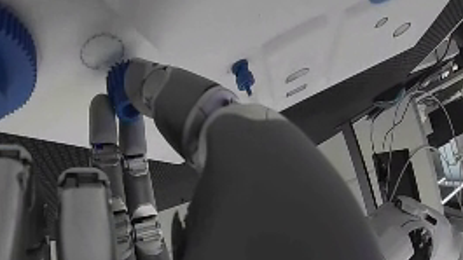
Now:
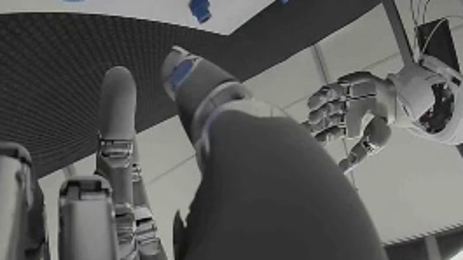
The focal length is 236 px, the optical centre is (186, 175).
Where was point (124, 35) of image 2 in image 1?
[48, 157]
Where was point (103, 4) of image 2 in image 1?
[10, 126]
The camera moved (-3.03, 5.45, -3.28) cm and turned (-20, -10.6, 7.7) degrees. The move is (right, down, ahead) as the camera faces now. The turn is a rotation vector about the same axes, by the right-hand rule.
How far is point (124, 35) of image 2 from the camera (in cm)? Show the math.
Same point in image 1: (48, 157)
Lens distortion: too large to triangulate
Depth by eye ≈ 24.1 cm
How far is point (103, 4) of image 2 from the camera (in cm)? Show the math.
Same point in image 1: (10, 126)
Lens distortion: too large to triangulate
Depth by eye ≈ 16.7 cm
